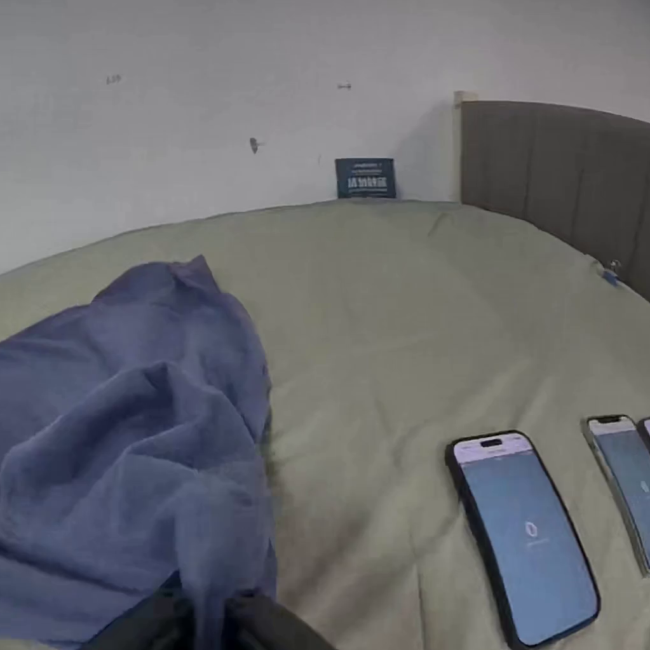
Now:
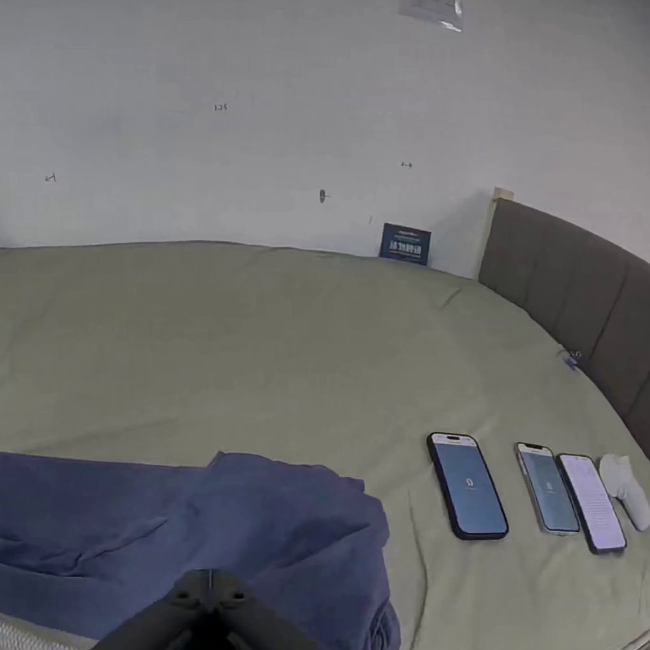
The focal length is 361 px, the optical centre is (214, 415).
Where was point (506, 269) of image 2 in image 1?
[492, 180]
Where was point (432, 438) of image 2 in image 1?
[455, 453]
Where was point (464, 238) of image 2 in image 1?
[433, 157]
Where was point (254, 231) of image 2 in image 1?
[187, 206]
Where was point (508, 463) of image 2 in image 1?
[582, 463]
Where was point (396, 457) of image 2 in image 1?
[396, 511]
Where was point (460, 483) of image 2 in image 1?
[515, 537]
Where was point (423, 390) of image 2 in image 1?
[427, 363]
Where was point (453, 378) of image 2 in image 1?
[468, 332]
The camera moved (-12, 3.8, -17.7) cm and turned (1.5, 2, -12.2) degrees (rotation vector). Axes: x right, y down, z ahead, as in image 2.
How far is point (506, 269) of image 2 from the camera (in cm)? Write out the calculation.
In image 1: (492, 180)
Lens distortion: too large to triangulate
Estimated depth ≈ 77.8 cm
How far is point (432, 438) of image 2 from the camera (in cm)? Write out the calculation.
In image 1: (455, 453)
Lens distortion: too large to triangulate
Estimated depth ≈ 39.3 cm
